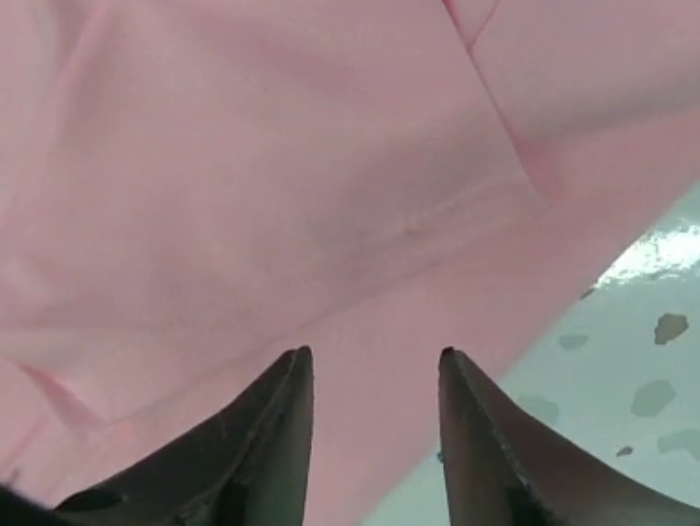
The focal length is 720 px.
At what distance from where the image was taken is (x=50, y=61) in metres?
0.20

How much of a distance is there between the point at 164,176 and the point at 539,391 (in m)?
0.13

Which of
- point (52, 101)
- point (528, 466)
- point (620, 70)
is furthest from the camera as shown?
point (52, 101)

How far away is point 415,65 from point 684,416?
0.436 ft

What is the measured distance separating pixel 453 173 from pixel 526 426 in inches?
4.38

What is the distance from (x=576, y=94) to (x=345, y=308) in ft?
0.29

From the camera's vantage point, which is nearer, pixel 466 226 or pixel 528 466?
pixel 528 466

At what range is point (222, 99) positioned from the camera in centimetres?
20.2

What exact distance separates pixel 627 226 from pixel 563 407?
6.0cm

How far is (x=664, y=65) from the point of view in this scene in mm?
185

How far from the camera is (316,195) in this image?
0.21 m

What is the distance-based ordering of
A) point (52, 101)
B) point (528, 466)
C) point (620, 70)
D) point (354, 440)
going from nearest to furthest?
point (528, 466)
point (620, 70)
point (52, 101)
point (354, 440)

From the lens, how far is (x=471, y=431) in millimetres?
97

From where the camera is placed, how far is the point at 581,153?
194mm

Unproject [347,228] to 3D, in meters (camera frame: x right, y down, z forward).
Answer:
(-0.001, -0.010, 0.209)

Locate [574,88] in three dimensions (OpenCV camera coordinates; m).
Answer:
(0.059, -0.046, 0.189)

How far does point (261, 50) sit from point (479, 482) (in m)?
0.15

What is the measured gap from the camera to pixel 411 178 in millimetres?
202

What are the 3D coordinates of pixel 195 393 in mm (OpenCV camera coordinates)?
(-50, 42, 234)

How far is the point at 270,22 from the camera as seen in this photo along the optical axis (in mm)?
193

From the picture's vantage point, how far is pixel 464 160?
199 millimetres

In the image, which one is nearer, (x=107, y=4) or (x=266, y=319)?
(x=107, y=4)
